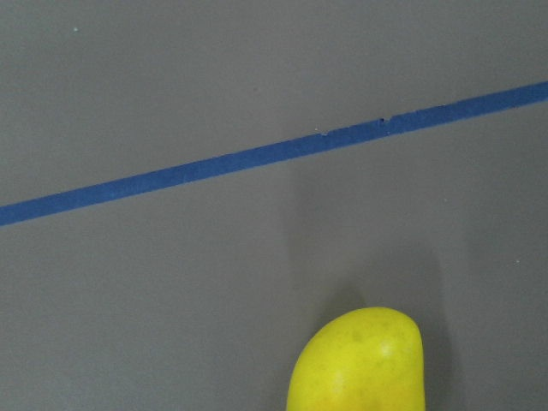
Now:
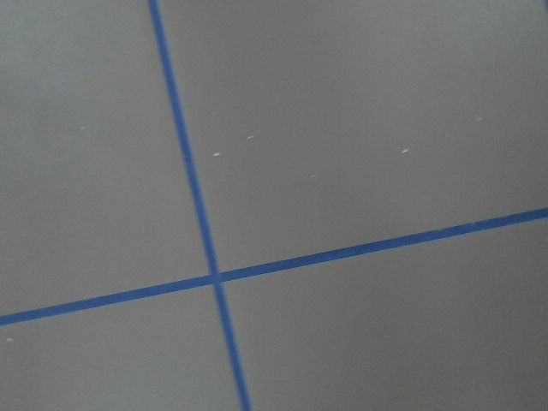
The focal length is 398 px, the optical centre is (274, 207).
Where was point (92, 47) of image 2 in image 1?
out of view
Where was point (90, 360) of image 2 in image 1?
out of view
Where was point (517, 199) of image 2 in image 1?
[473, 65]
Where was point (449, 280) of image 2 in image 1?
[341, 229]
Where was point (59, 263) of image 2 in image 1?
out of view
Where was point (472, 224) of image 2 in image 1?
[385, 119]
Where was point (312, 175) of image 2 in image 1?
[67, 29]
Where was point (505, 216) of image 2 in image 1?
[449, 100]
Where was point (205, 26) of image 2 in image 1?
out of view
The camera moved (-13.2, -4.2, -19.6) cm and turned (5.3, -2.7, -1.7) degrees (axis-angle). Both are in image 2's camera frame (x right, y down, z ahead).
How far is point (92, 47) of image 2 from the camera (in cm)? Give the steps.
Same point in image 1: out of view, so can't triangulate
Depth ≈ 42.7 cm
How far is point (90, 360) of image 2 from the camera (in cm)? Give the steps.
Same point in image 1: out of view, so can't triangulate
Depth ≈ 41.7 cm
